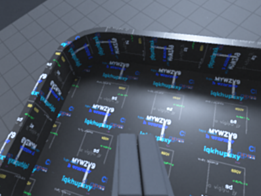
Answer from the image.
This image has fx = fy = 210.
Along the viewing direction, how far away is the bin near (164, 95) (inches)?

10.1 inches.

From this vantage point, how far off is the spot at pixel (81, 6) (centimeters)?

35.8 centimeters.

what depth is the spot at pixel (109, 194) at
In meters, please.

0.211 meters.

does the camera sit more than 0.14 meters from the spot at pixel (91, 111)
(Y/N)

Y.

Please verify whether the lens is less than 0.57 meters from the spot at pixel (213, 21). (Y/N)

Y.

